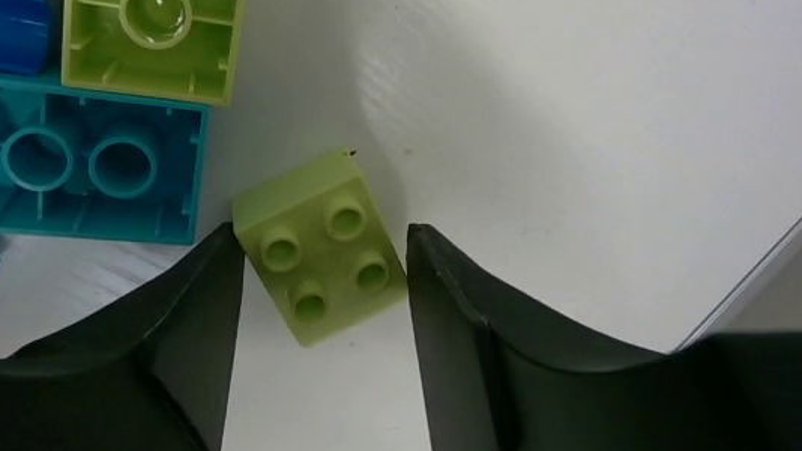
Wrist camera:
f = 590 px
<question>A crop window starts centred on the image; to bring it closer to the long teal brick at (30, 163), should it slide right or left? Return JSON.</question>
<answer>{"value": "left"}</answer>
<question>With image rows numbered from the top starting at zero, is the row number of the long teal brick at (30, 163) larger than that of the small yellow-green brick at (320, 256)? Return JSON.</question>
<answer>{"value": "no"}</answer>
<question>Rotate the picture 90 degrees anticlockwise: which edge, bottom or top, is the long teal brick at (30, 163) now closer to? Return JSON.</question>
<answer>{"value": "bottom"}</answer>
